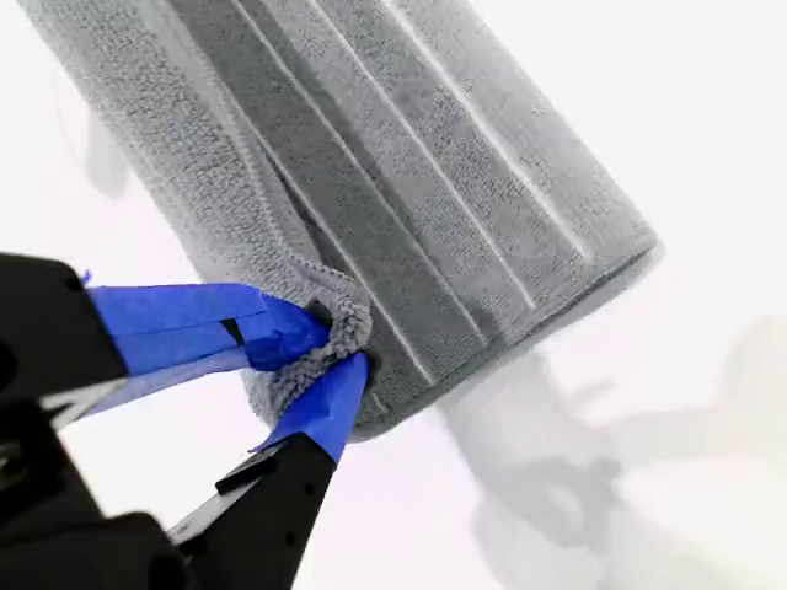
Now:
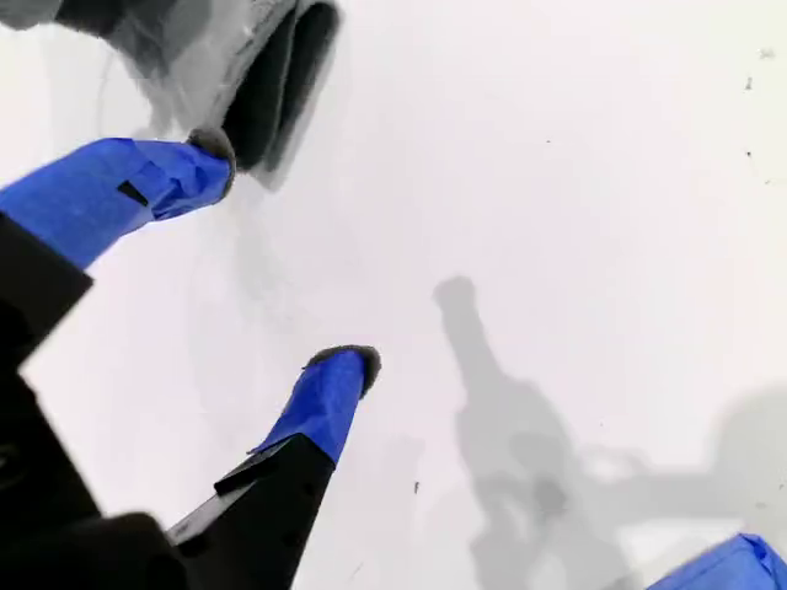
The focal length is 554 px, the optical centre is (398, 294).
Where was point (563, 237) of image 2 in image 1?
out of view
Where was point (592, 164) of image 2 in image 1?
out of view
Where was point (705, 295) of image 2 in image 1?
out of view
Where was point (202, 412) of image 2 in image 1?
[329, 573]
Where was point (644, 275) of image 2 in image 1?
out of view
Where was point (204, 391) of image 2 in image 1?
[326, 547]
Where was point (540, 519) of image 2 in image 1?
out of view
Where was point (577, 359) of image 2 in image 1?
out of view
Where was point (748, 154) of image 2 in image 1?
out of view
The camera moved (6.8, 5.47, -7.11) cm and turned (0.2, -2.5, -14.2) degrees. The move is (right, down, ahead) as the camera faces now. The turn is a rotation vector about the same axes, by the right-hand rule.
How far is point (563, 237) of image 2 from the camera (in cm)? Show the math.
Match in image 1: out of view, so can't triangulate
Estimated depth ~ 20.8 cm
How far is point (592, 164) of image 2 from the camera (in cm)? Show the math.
Match in image 1: out of view, so can't triangulate
Estimated depth ~ 19.9 cm
